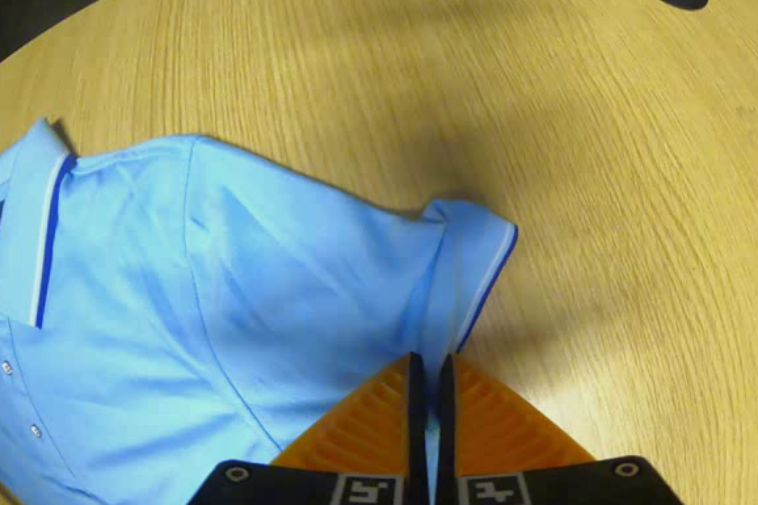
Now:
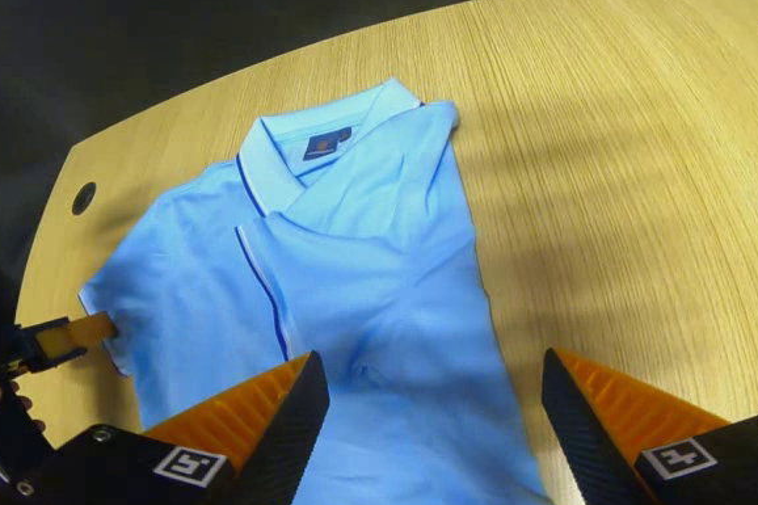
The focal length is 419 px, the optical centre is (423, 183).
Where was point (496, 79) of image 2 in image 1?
[152, 99]
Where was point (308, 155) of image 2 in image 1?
out of view
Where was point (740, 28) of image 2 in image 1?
out of view
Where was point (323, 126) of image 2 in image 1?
out of view
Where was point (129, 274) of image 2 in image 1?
out of view
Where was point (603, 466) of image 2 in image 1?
on the gripper
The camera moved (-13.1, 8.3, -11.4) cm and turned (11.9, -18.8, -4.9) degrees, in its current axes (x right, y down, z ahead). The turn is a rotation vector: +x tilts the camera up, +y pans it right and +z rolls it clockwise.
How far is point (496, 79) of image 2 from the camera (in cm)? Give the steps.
In image 1: (152, 99)
Lens distortion: too large to triangulate
Depth by eye ≈ 33.8 cm
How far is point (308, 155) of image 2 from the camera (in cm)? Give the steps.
In image 1: out of view, so can't triangulate
Depth by eye ≈ 34.3 cm
